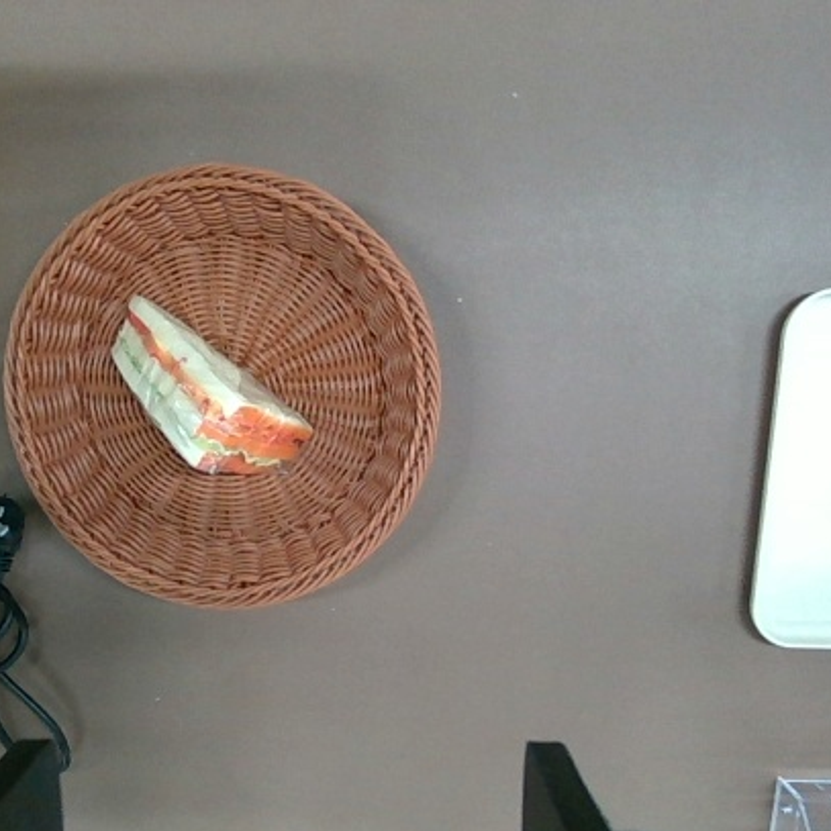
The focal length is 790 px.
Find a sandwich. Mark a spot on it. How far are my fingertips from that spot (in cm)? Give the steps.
Where the fingertips would meet: pixel (298, 754), depth ≈ 16.3 cm
Sandwich: pixel (209, 386), depth ≈ 46.3 cm
Forward = object depth − fingertip depth = 46.3 − 16.3 = 30.0 cm
Right of the fingertips ≈ -7.4 cm
Down from the fingertips ≈ -11.9 cm
Straight-line distance = √(forward² + right² + down²) = √(30.0² + (-7.4)² + (-11.9)²) = 33.1 cm
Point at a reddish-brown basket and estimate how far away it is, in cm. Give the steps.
Location: (309, 550)
Edge pixels: (221, 166), (221, 607)
Size in pixels = 607 − 166 = 441 px
Physical size ≈ 29.1 cm
Distance from the camera = focal length × physical size ÷ size in pixels = 790 × 29.1 ÷ 441 = 52.1 cm
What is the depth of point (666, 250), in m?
0.553
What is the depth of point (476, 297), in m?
0.562
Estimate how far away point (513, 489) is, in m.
0.588
